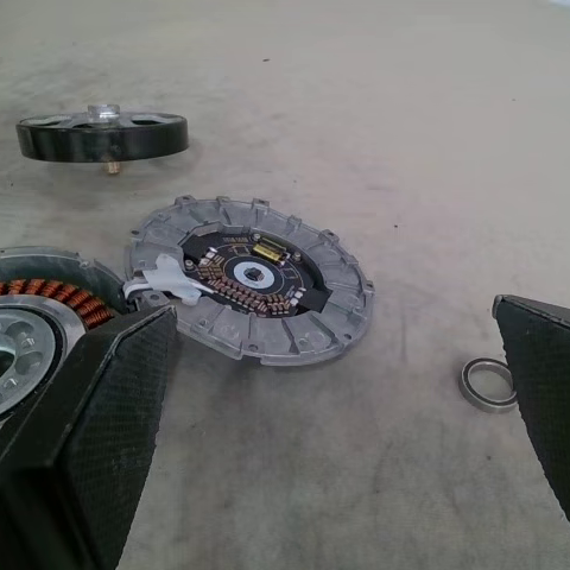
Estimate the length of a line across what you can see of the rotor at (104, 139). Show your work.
Physical size ≈ 7.6 cm
Opposite edges: (18, 139), (188, 139)
Apparent size = 188 - 18 = 170 px
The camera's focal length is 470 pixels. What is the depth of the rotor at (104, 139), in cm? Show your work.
Depth = focal length · physical size / apparent size = 470 · 7.6 / 170 = 21.0 cm
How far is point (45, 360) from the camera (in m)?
0.127
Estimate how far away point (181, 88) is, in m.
0.319
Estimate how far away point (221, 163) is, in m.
0.247
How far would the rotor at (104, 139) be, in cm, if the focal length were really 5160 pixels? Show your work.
Depth = focal length · physical size / apparent size = 5160 · 7.6 / 170 = 230.7 cm
